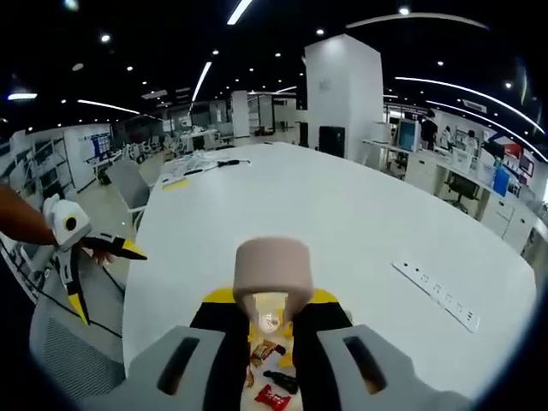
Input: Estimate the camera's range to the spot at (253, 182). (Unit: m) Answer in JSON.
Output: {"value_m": 0.80}
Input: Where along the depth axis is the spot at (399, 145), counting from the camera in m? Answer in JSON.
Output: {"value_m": 1.86}
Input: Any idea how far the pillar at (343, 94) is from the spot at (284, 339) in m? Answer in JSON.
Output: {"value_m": 3.01}
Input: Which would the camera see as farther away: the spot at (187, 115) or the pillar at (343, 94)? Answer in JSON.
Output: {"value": "spot at (187, 115)"}
